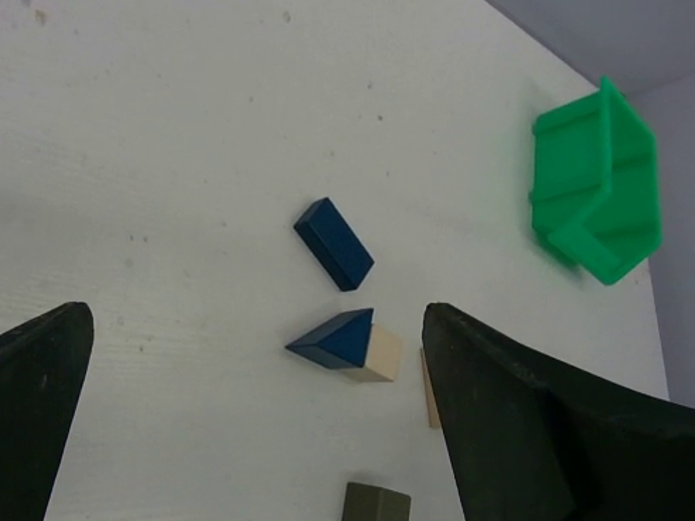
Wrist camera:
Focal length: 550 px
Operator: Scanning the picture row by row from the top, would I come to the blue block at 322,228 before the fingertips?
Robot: yes
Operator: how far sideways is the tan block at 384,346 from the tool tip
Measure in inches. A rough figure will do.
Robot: right: 3
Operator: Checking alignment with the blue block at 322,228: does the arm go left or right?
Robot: right
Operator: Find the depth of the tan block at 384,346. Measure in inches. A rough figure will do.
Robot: 14
